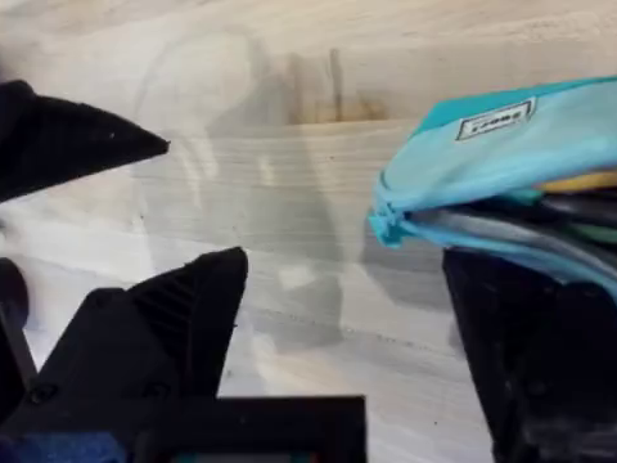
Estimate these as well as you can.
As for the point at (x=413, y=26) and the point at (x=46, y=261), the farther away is the point at (x=46, y=261).
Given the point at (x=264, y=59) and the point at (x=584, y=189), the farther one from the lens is the point at (x=264, y=59).
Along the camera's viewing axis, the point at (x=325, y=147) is 30.9 cm out.
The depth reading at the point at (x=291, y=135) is 32.4 cm.
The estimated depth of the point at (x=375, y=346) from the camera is 30.7 cm.
